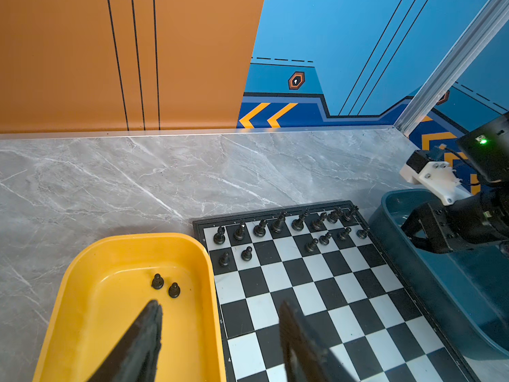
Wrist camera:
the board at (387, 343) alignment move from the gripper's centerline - Right by 21.8 cm, then down by 22.1 cm
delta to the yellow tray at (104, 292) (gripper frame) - Left by 14.8 cm, then down by 16.8 cm, then forward by 14.7 cm
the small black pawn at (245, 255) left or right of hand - Right
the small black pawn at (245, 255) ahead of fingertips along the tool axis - 19.4 cm
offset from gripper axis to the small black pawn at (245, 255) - Right by 4.0 cm, then down by 15.4 cm
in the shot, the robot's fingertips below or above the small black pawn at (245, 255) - Below
